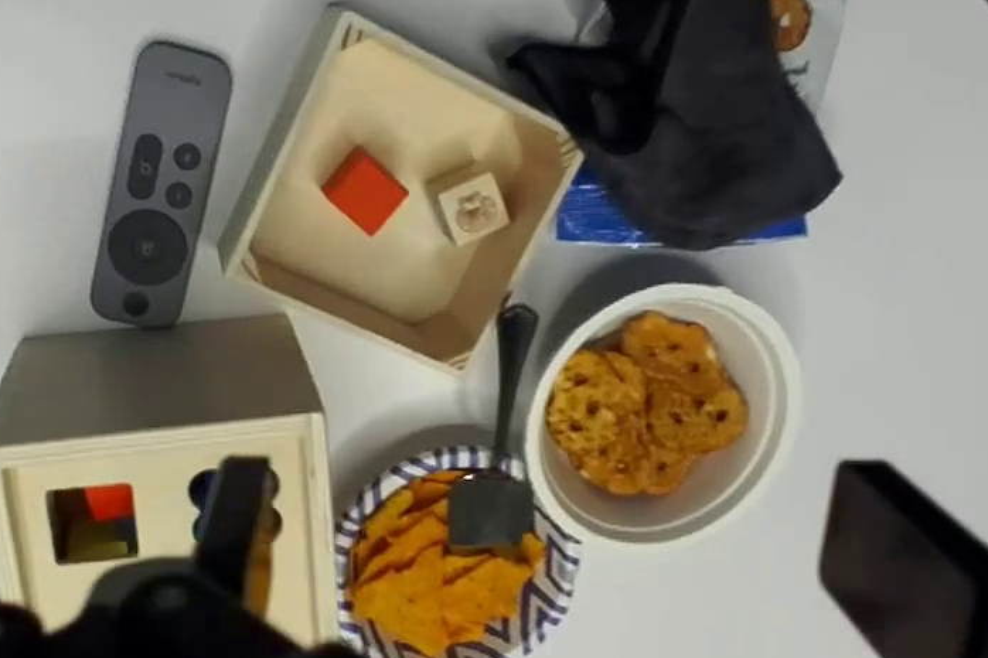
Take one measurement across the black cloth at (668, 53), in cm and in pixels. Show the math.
Physical size ≈ 11.7 cm
Endpoints: (536, 94), (772, 22)
Size in the image = √((772 − 536)² + (94 − 22)²) = 247 px
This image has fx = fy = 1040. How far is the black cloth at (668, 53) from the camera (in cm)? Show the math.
Distance from the camera = focal length × physical size / size in the image = 1040 × 11.7 / 247 = 49.3 cm
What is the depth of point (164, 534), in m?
0.44
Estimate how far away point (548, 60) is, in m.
0.49
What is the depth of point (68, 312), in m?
0.53
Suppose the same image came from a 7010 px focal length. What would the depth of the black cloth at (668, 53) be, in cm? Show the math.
Distance from the camera = focal length × physical size / size in the image = 7010 × 11.7 / 247 = 332.1 cm
